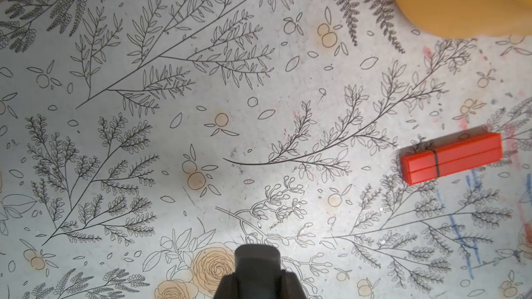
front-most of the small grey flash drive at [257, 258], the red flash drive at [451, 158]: the small grey flash drive
